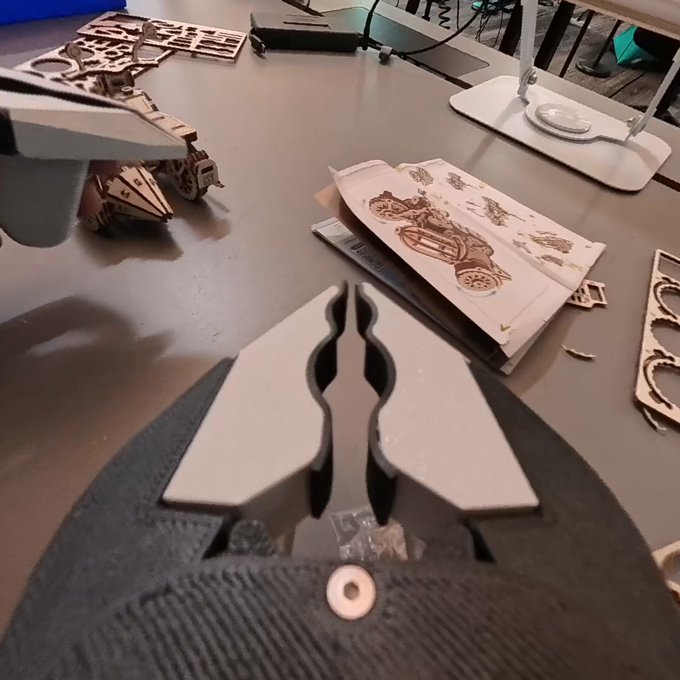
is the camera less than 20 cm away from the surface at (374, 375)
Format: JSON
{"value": true}
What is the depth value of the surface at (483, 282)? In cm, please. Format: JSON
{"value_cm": 23.3}
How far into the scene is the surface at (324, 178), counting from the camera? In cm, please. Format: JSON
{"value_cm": 32.2}
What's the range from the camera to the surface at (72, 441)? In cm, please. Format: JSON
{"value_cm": 18.2}
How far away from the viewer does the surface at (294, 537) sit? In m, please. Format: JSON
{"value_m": 0.167}
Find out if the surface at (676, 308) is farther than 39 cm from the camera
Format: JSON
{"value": false}
